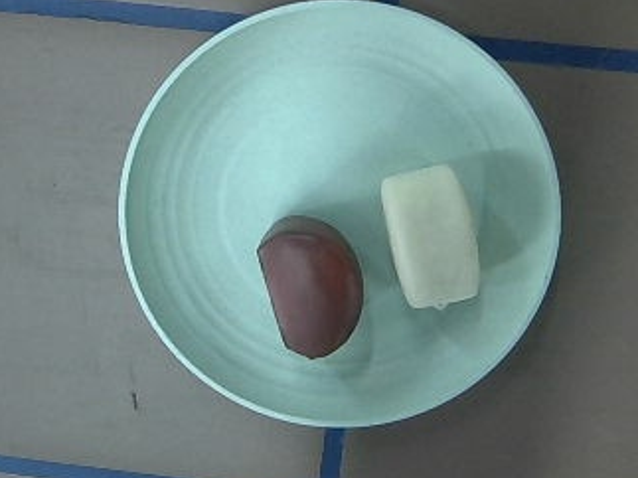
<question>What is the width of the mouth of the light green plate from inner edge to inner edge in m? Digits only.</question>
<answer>0.190</answer>
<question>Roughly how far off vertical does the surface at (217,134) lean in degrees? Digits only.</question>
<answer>83</answer>
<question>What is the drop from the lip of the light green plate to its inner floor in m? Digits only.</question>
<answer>0.024</answer>
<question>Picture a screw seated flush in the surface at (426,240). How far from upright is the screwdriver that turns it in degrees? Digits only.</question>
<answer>10</answer>
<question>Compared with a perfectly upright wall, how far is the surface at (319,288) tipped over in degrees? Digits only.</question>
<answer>80</answer>
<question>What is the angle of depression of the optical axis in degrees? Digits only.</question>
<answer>76</answer>
